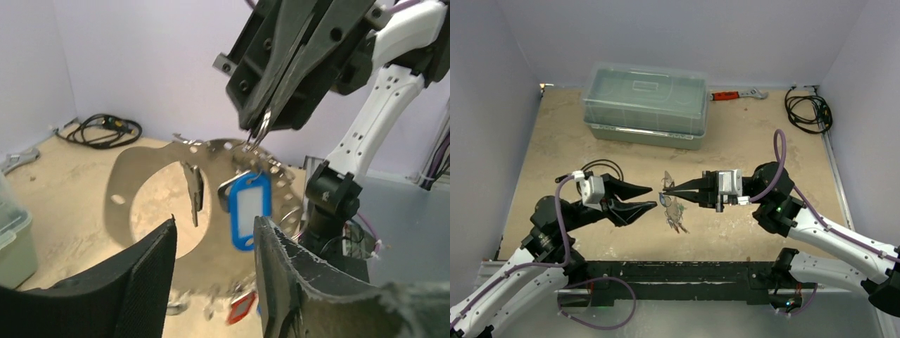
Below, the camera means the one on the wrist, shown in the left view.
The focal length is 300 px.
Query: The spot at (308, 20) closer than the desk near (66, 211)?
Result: Yep
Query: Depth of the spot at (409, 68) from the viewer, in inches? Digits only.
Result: 17.8
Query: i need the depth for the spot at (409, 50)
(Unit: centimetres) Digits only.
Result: 43.4
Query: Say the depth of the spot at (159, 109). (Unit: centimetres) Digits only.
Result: 89.3
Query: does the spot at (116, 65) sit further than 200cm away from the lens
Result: Nope
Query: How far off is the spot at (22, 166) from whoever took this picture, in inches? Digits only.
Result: 28.7
